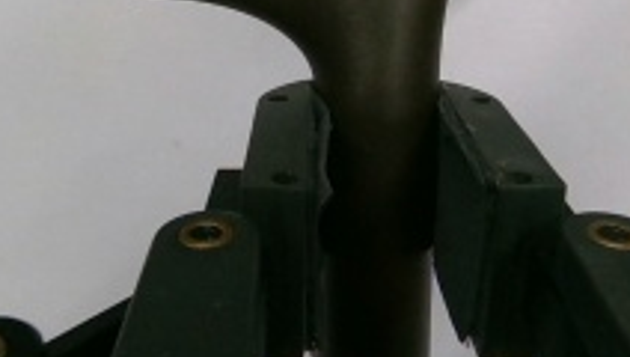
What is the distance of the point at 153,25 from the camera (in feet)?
0.770

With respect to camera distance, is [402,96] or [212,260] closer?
[212,260]

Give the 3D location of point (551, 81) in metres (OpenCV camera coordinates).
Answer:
(0.083, -0.034, 0.223)

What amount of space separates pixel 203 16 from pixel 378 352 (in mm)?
170

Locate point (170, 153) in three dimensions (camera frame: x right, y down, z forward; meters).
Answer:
(-0.047, -0.008, 0.213)

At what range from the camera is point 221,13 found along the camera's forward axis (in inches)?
9.31

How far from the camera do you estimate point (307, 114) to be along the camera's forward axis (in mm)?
95

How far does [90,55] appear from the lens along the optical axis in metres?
0.229

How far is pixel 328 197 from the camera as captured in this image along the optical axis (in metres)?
0.095

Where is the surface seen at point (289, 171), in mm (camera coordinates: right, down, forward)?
(-3, -1, 81)

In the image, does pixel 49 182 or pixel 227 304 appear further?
pixel 49 182

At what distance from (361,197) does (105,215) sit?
0.129m

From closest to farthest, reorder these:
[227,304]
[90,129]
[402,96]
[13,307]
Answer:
[227,304] < [402,96] < [13,307] < [90,129]

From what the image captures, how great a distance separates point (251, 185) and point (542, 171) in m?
0.036

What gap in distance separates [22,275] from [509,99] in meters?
0.166

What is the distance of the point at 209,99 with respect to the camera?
0.221 m

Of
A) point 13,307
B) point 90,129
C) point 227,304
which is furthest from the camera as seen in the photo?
point 90,129

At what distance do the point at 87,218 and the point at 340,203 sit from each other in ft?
0.427

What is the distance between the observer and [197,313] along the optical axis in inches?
2.43

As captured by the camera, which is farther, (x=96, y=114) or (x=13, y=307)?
(x=96, y=114)

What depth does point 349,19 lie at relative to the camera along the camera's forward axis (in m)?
0.091

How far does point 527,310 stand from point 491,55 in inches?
6.42

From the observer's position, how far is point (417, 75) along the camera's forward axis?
0.095 meters
